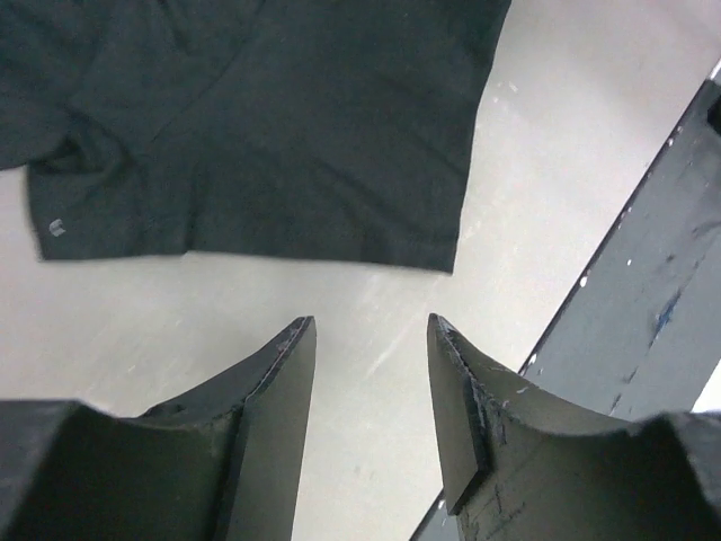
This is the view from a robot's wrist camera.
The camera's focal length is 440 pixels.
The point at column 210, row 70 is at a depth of 188mm.
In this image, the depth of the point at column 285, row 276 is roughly 207mm.
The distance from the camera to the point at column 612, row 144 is 251mm.
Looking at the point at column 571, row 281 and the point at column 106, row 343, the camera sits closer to the point at column 106, row 343.
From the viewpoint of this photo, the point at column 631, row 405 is 259mm away.
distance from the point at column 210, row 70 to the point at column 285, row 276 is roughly 96mm
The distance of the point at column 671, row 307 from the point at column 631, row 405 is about 64mm.
